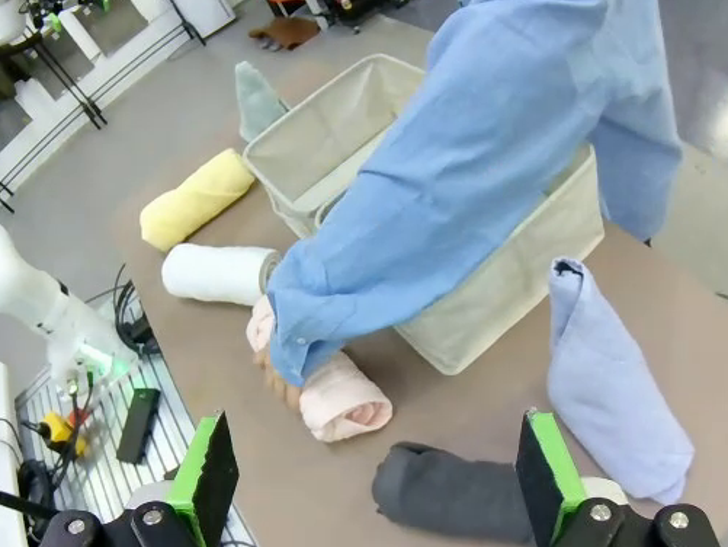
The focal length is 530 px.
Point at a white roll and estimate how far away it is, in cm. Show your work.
Pixel: (209, 274)
Opposite edges: (216, 300), (222, 248)
Apparent span = sqrt((222 - 216)^2 + (300 - 248)^2) = 52 px
Physical span ≈ 7.8 cm
Depth = focal length * physical span / apparent span = 530 * 7.8 / 52 = 79.5 cm
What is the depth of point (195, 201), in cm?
89.5
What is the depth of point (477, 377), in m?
0.59
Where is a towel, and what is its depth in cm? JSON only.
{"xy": [606, 397], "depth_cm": 42.9}
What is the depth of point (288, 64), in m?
3.04
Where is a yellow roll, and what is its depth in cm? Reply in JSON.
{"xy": [183, 208], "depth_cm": 89.2}
